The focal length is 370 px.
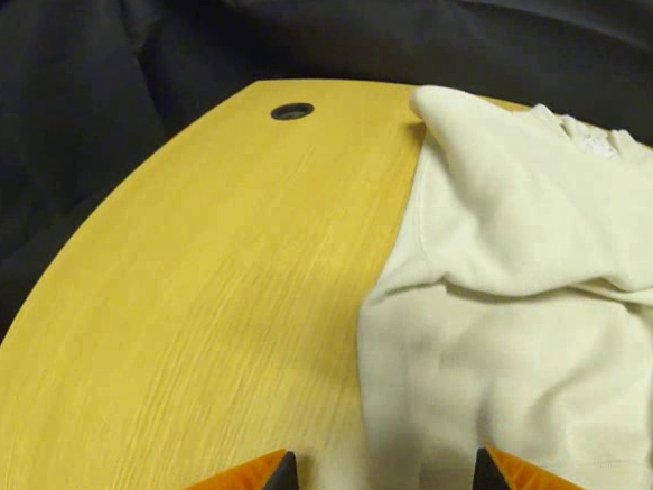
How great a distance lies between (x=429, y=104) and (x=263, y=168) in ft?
0.502

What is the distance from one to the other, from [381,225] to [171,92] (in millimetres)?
576

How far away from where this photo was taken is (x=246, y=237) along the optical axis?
25.0cm

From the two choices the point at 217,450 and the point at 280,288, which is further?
the point at 280,288

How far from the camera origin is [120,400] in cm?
17.2

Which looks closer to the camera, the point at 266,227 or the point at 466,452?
the point at 466,452

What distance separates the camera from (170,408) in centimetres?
16.7

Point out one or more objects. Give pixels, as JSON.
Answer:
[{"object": "cream garment", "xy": [575, 329]}]

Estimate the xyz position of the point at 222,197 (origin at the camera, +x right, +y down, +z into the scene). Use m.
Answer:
(-0.086, -0.046, 0.288)

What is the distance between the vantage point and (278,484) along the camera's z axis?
95 mm

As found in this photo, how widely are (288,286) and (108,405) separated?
0.474 feet

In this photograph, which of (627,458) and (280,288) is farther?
(280,288)

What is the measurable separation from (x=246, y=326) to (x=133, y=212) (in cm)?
19.0

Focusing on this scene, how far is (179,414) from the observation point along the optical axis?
164 millimetres

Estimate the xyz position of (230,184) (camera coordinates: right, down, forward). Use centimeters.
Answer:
(-8.4, -6.1, 30.0)

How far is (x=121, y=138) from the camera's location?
2.245 ft

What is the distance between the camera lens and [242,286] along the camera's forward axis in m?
0.219

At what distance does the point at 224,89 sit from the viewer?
571mm
